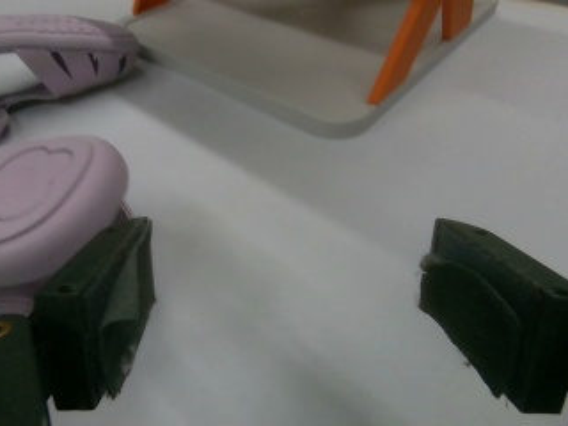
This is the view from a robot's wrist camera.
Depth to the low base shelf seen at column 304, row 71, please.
~27.4 cm.
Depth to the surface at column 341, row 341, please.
~15.5 cm.
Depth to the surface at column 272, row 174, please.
~21.6 cm.
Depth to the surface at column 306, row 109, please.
~24.1 cm.
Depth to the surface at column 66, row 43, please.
~22.9 cm.
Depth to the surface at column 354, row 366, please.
~14.9 cm.
